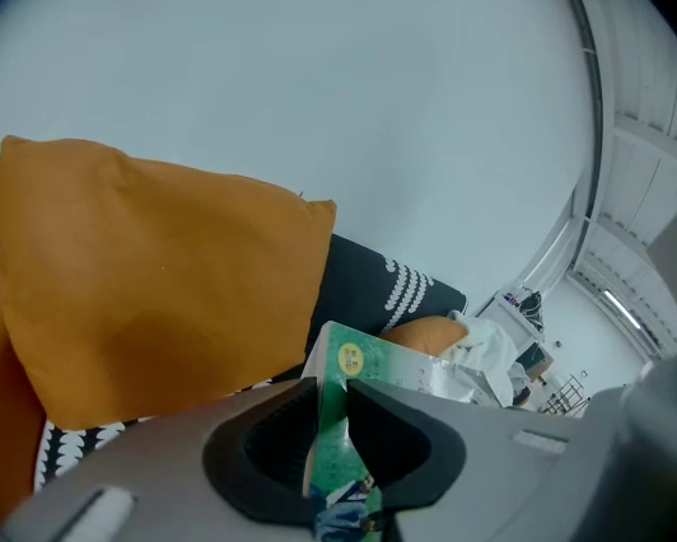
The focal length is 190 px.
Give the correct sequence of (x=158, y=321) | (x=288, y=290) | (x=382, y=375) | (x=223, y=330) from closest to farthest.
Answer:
(x=382, y=375)
(x=158, y=321)
(x=223, y=330)
(x=288, y=290)

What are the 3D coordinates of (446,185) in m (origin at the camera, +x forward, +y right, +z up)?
(0.535, 0.334, 0.271)

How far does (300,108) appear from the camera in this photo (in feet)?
1.015

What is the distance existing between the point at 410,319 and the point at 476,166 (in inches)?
23.59

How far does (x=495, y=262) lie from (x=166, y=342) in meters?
1.403

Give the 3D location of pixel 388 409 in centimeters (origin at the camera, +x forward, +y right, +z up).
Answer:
(6.6, 2.1, -5.6)

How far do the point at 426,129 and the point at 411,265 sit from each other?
1.438ft

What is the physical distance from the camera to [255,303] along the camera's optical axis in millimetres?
249

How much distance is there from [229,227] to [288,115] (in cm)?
27.0

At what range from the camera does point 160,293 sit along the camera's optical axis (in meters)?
0.156

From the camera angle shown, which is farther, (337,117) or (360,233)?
(360,233)

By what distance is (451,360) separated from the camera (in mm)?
561

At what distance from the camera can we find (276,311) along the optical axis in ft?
0.927

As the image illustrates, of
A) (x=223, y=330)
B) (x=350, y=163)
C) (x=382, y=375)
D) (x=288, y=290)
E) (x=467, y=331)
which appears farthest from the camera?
(x=467, y=331)

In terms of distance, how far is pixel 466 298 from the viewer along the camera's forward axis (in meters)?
0.959

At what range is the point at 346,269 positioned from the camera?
490mm

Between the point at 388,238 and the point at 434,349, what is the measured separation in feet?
1.270

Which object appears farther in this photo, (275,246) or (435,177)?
(435,177)

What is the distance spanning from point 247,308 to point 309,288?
11.8 centimetres

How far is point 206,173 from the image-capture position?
18.4 centimetres

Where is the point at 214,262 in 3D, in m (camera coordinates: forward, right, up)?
(0.198, -0.142, 0.011)

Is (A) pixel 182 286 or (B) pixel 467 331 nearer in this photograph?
(A) pixel 182 286

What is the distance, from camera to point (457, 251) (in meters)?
0.746
